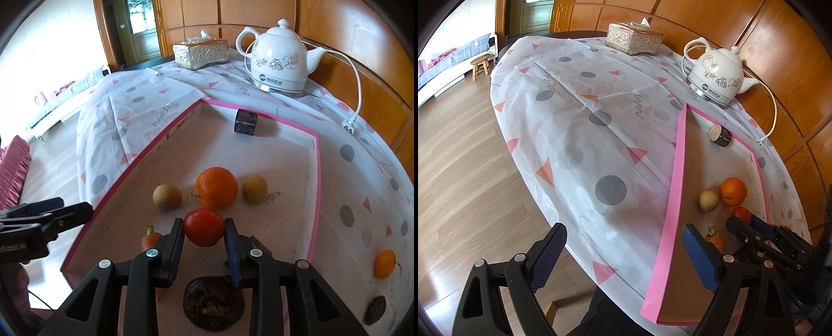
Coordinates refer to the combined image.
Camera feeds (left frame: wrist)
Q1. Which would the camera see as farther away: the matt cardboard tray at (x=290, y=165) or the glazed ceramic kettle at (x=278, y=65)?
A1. The glazed ceramic kettle is further away.

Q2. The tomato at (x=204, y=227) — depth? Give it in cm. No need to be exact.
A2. Approximately 10 centimetres.

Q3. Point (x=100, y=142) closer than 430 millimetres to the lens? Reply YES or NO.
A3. YES.

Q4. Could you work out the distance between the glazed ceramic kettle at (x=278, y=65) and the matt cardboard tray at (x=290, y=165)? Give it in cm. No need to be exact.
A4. Close to 24 centimetres.

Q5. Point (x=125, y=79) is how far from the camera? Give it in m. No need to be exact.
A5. Its depth is about 0.44 metres.

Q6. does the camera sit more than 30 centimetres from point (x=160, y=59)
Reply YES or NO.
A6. YES.

